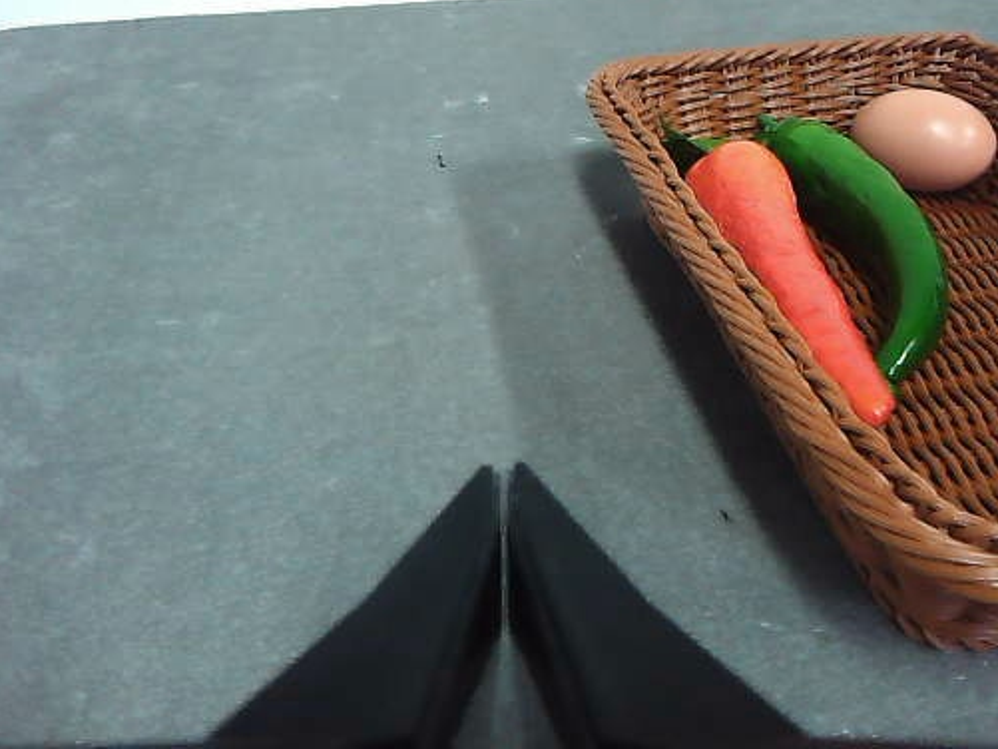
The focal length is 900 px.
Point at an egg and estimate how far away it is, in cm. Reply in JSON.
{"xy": [921, 132], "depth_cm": 38.9}
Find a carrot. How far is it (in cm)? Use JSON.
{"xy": [740, 182], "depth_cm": 34.5}
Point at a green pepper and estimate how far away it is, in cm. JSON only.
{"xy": [851, 196], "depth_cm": 35.7}
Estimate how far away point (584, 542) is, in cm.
9.8
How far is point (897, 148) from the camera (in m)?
0.394
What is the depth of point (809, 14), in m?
0.671
